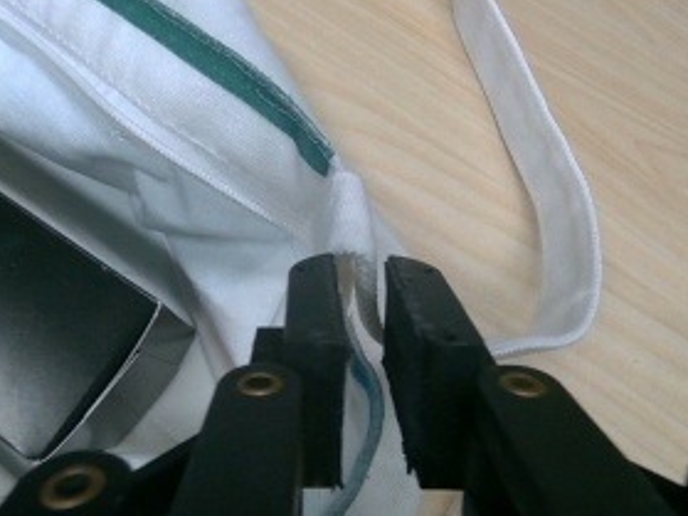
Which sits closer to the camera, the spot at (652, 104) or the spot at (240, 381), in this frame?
Looks like the spot at (240, 381).
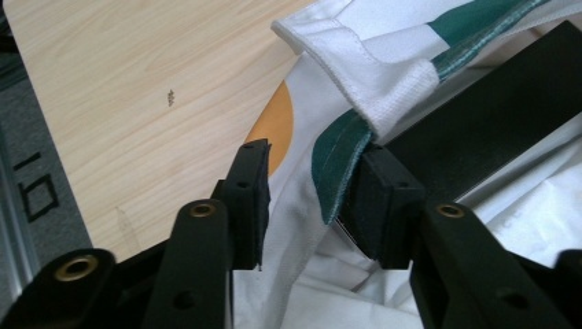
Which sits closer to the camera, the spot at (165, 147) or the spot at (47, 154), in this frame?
Looks like the spot at (165, 147).
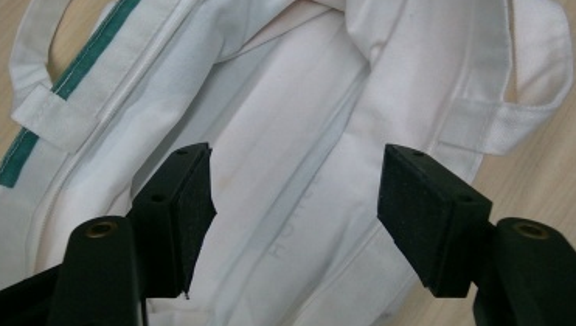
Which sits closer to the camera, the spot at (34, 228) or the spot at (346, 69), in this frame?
Looks like the spot at (34, 228).
